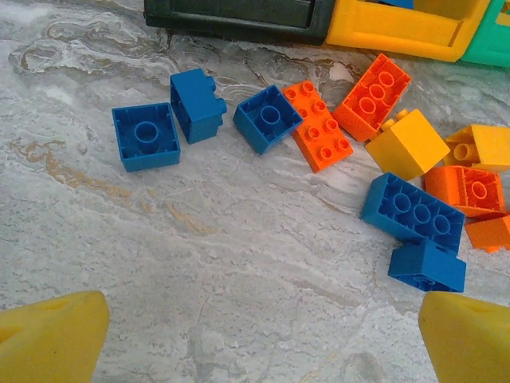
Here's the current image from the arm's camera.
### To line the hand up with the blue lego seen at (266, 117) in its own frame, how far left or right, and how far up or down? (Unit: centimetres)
You'd move 0.2 centimetres right and 2.7 centimetres up.

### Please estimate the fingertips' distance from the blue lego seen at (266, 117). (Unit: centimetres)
Estimated at 14.0 centimetres.

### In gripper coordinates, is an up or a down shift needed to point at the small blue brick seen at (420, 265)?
Move the gripper down.

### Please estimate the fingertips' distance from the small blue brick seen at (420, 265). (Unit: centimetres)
Estimated at 13.4 centimetres.

